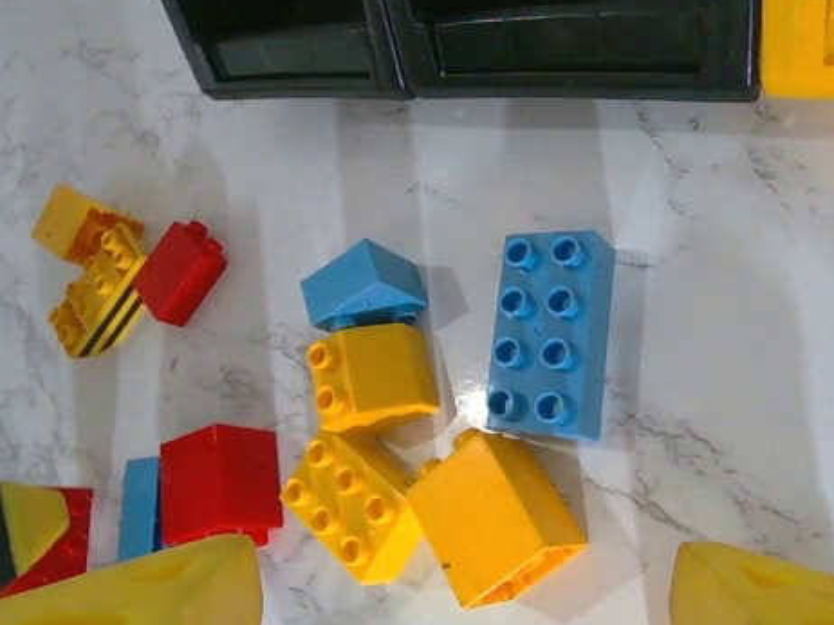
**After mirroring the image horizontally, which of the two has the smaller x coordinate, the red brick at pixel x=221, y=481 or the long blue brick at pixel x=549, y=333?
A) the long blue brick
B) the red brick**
A

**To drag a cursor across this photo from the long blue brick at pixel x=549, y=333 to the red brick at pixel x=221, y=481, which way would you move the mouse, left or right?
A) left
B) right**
A

